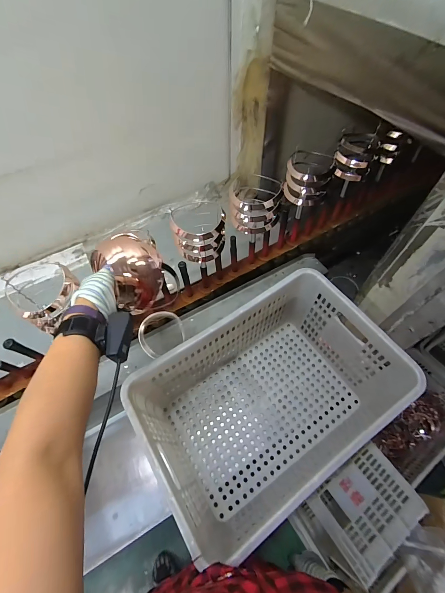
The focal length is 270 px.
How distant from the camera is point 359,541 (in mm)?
740

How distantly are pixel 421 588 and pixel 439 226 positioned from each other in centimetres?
106.1

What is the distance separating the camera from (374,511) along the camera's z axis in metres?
0.78

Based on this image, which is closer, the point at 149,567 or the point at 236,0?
the point at 236,0

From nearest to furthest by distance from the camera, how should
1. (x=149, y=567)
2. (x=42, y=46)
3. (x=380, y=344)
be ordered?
1. (x=380, y=344)
2. (x=42, y=46)
3. (x=149, y=567)

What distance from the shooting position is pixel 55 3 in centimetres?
60.9

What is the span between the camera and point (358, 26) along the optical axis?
453 millimetres

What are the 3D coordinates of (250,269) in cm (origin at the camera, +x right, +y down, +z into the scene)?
(8.1, -7.8, 79.5)

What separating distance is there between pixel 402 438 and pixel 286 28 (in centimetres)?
151.8

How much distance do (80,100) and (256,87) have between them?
1.553 ft

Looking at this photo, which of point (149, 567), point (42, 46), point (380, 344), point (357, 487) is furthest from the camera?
point (149, 567)

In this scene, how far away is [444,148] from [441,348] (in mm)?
1390

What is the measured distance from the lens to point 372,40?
0.45 m

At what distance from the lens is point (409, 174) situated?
2.885 feet

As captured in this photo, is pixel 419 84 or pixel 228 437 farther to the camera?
pixel 228 437

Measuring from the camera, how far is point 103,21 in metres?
0.63

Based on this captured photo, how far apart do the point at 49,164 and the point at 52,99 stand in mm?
165

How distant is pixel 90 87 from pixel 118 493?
1055 mm

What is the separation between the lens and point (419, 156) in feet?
2.74

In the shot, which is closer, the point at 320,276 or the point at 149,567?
the point at 320,276

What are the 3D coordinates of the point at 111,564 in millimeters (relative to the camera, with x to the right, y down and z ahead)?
(-440, 1067, 1089)

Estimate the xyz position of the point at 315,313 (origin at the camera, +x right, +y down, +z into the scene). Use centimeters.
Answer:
(25.5, 4.6, 75.0)

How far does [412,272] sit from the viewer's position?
22.29 inches
